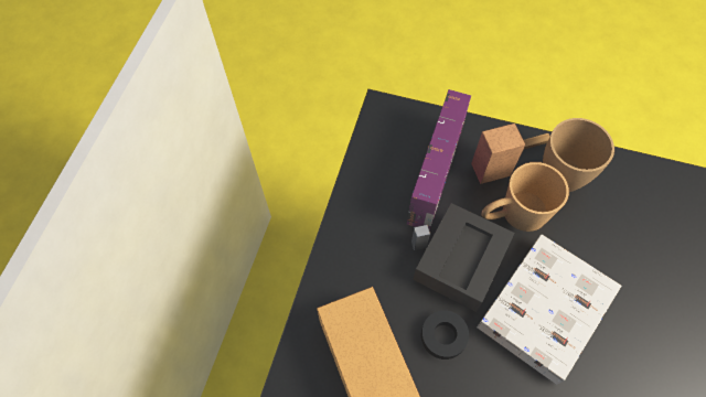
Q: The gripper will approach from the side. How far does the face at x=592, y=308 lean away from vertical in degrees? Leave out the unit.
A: 90
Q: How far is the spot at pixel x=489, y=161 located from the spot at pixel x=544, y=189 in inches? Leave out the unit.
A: 4
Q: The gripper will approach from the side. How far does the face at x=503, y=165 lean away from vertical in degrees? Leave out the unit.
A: 0
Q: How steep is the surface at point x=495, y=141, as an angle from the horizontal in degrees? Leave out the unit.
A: 0
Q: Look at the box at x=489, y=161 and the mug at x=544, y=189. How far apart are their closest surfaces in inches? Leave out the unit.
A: 1
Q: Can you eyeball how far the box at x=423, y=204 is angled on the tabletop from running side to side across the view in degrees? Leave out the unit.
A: 71
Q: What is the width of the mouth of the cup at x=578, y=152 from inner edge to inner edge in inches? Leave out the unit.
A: 3
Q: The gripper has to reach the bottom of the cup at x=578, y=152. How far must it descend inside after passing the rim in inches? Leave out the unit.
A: 4
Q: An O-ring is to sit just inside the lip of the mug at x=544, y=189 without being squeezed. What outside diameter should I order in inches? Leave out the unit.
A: 3
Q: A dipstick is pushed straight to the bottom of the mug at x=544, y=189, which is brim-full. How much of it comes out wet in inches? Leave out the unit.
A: 3
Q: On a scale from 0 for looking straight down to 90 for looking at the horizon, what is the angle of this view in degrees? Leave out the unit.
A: 26
